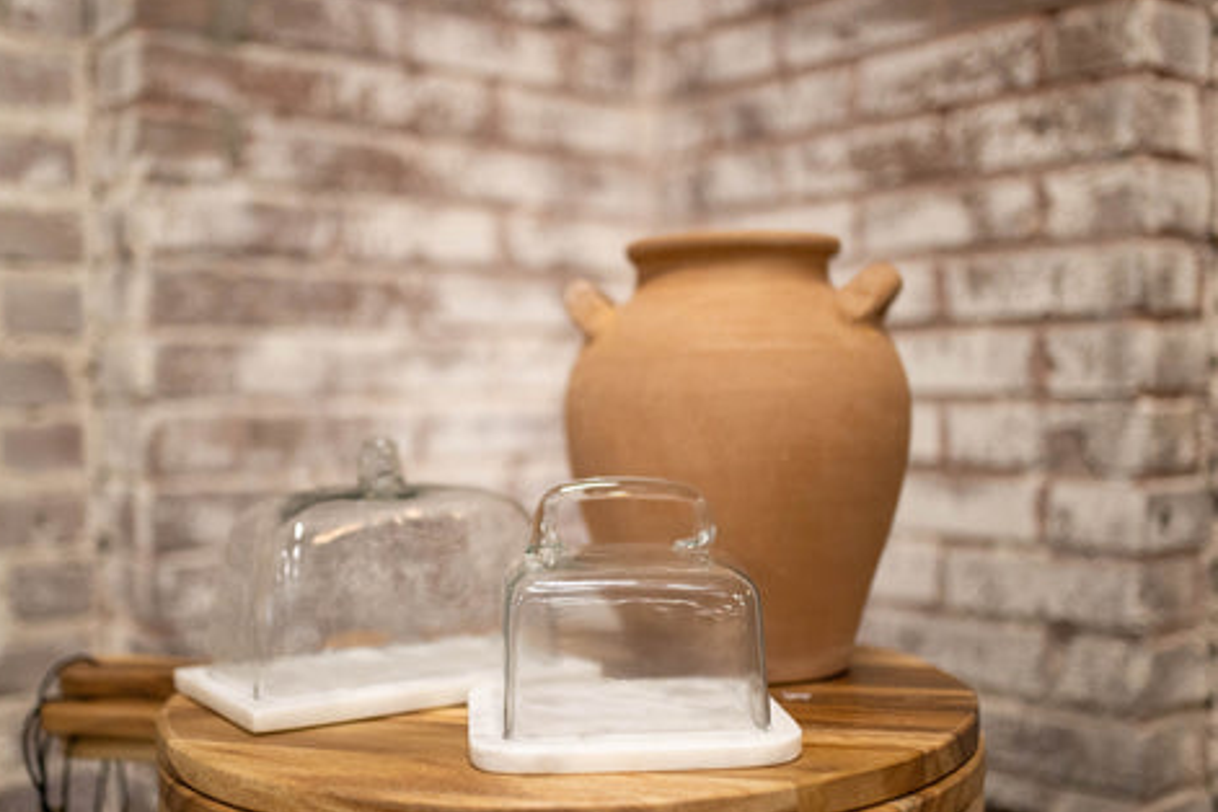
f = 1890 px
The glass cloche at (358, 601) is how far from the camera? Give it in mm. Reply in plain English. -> Measured from the camera, the glass cloche at (358, 601) is 1098 millimetres away.
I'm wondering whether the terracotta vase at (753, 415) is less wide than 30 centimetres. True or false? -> True
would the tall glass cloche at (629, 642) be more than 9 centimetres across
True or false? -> True
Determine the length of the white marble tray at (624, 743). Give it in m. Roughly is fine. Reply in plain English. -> The actual length of the white marble tray at (624, 743) is close to 0.16 metres.
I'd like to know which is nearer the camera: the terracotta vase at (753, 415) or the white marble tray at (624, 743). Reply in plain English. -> In this photo, of the terracotta vase at (753, 415) and the white marble tray at (624, 743), the one closer to the camera is the white marble tray.
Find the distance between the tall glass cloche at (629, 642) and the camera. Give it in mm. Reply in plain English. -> The tall glass cloche at (629, 642) lies at roughly 974 millimetres from the camera.
